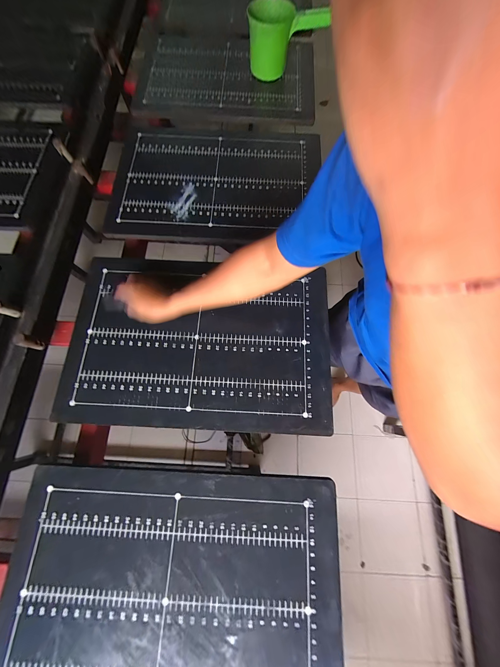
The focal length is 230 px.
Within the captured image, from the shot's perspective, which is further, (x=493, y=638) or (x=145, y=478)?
(x=493, y=638)

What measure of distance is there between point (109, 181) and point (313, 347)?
76.9cm

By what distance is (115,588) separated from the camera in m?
0.407

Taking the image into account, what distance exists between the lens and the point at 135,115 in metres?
0.811

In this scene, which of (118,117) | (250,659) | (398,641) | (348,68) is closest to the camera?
(348,68)

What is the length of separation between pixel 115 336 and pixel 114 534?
0.389 m

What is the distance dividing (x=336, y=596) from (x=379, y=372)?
1.384ft

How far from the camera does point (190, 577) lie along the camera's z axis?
1.344 ft

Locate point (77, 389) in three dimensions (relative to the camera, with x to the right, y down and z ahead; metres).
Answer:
(-0.380, 0.124, 0.503)

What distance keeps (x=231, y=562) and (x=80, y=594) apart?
27.1 cm

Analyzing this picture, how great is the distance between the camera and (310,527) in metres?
0.434

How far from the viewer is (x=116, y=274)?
0.585 metres

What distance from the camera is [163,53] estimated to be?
0.814 m

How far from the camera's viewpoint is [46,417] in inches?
52.63

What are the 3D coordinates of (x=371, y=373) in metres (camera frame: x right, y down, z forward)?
(0.297, 0.099, 0.559)

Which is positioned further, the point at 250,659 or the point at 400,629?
the point at 400,629

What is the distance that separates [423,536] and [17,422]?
72.12 inches

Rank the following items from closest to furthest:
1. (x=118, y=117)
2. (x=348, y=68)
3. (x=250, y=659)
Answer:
(x=348, y=68) < (x=250, y=659) < (x=118, y=117)

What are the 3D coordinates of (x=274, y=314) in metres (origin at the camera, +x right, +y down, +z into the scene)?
(0.061, -0.047, 0.557)

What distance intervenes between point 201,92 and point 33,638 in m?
1.402

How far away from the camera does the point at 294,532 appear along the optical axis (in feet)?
1.414

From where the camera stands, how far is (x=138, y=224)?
2.074 ft
